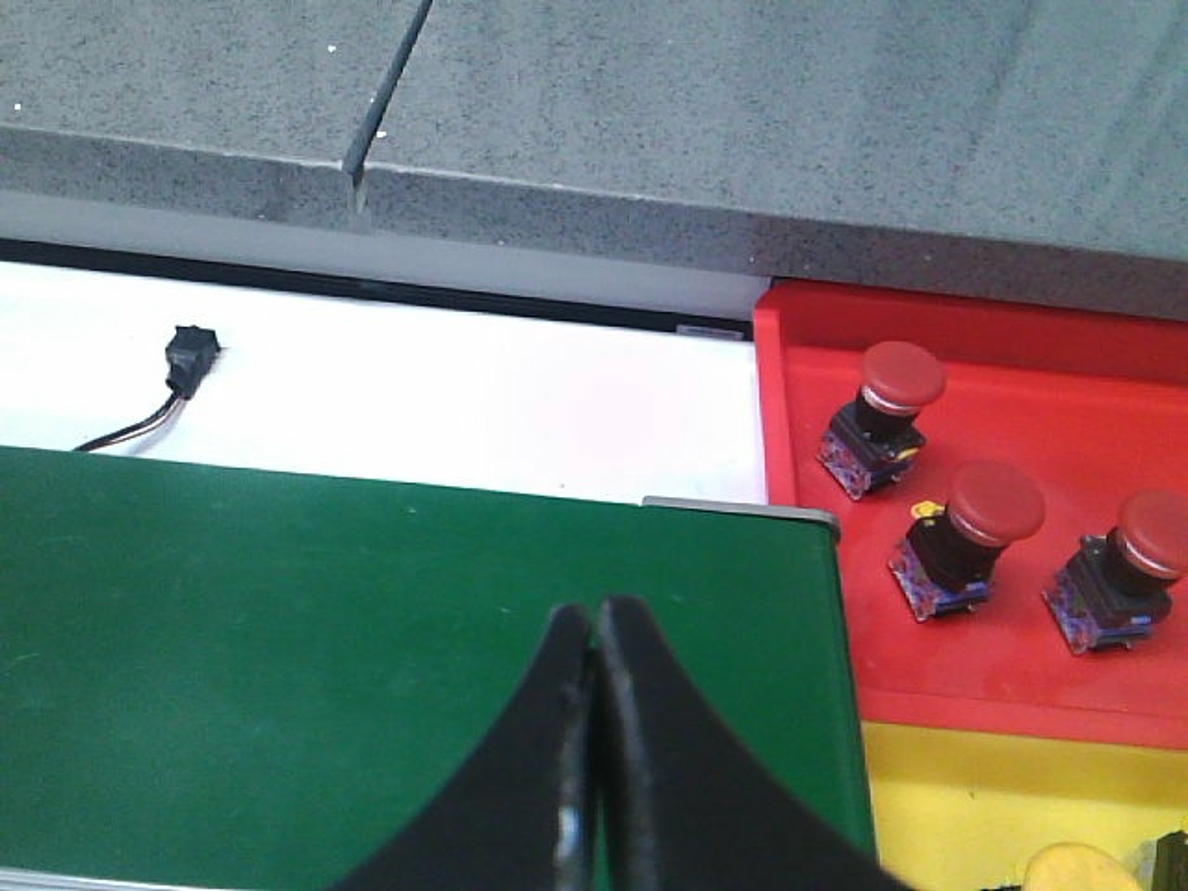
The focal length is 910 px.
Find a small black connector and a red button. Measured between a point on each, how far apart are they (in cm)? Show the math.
Small black connector: pixel (192, 351), depth ≈ 47.3 cm
Red button: pixel (995, 502), depth ≈ 36.2 cm
Offset in the image plane ≈ 37.4 cm
Depth offset = 47.3 - 36.2 = 11.1 cm
Distance = √(offset in the image plane² + depth offset²) = √(37.4² + 11.1²) = 39.0 cm
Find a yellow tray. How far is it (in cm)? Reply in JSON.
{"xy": [968, 802], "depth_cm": 35.9}
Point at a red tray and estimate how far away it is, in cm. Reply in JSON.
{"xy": [1073, 398], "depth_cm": 51.1}
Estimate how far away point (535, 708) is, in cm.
8.7
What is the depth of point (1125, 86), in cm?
56.9
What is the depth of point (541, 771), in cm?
7.6
